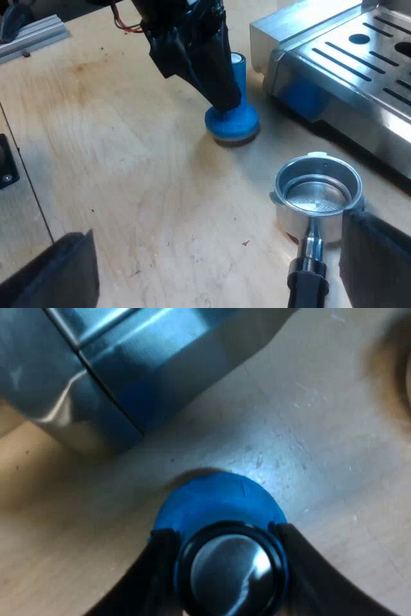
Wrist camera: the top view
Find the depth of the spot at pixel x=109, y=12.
around 599 millimeters
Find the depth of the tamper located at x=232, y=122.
around 353 millimeters
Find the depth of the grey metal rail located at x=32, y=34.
around 538 millimeters
